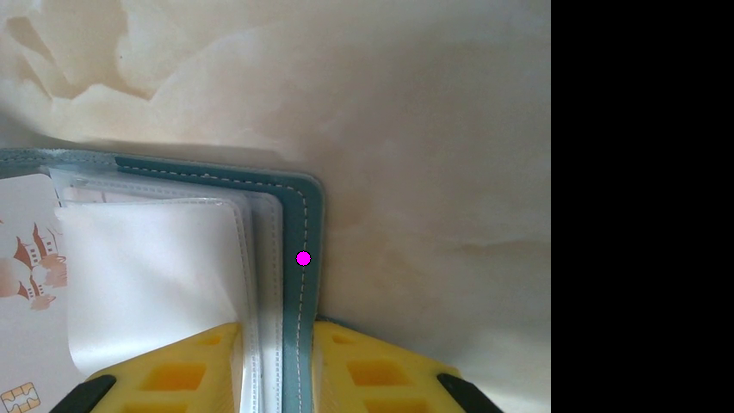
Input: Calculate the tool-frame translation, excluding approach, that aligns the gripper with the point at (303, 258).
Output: right 6 millimeters, up 27 millimeters
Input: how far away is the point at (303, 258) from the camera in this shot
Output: approximately 81 millimeters
